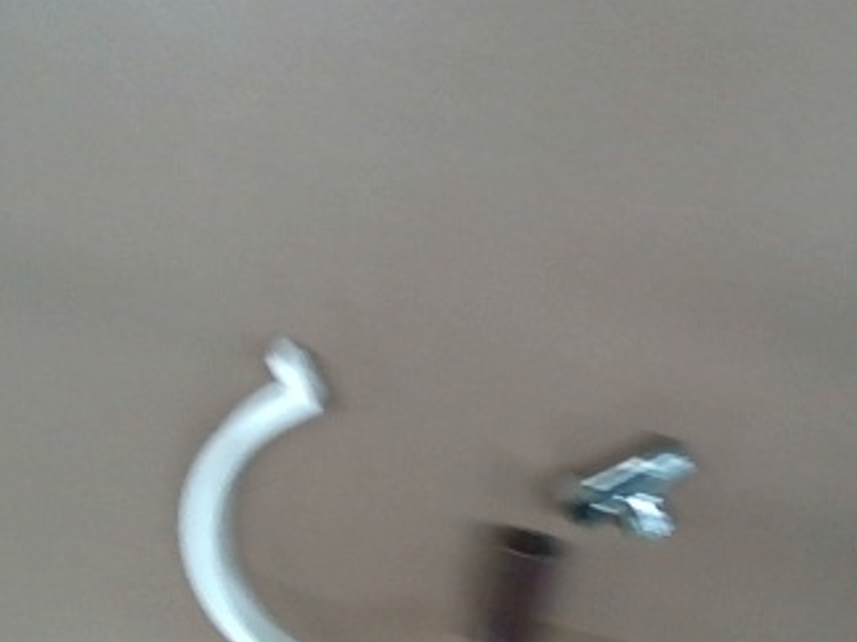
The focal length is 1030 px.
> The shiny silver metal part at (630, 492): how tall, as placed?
1.7 cm
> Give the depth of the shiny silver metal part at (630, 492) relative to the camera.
47.9 cm
